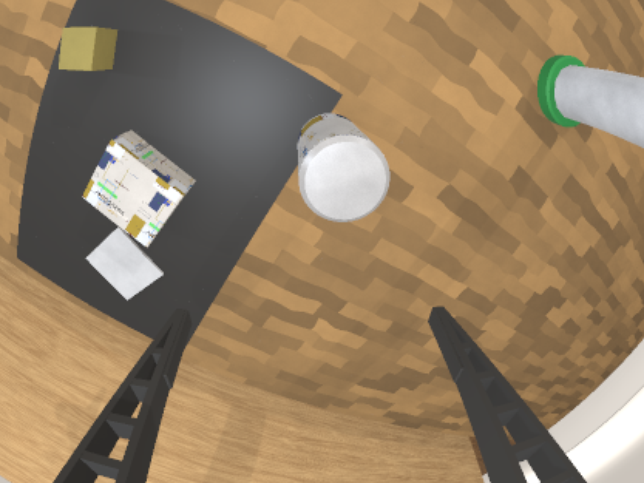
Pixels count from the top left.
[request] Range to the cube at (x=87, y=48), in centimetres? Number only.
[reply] 22.2
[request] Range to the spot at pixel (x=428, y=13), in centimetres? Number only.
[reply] 27.4
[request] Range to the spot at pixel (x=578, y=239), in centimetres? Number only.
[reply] 43.1
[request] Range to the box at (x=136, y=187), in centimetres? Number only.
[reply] 29.4
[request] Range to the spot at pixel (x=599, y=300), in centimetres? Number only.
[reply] 51.4
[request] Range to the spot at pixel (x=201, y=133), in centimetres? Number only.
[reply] 32.0
